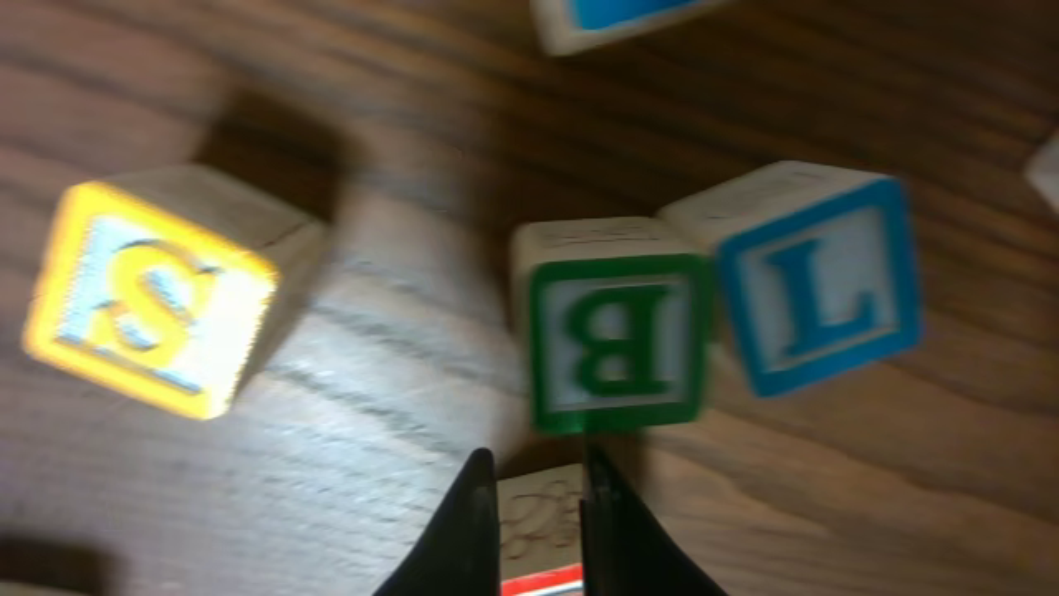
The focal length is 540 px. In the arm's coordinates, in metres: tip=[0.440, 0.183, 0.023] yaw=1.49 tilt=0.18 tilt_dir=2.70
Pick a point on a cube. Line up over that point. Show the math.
Cube: at (613, 278)
Spot straight below the gripper: (516, 414)
Error right in the image ≈ 0.014 m
Error up in the image ≈ 0.040 m
Image right, in the arm's axes = (cos(yaw), sin(yaw)) = (cos(1.49), sin(1.49)) = (0.081, 0.997)
Image up, in the arm's axes = (-sin(yaw), cos(yaw)) = (-0.997, 0.081)
Move = error right * image right + error up * image up = 0.014 * (0.081, 0.997) + 0.040 * (-0.997, 0.081) = (-0.039, 0.017) m
Goal = tip + move = (0.440, 0.183) + (-0.039, 0.017) = (0.401, 0.200) m
Length of the move = sqrt((-0.039)^2 + 0.017^2) = 0.043 m
Already lined up (within 0.02 m)? 0.043 >= 0.02, so no
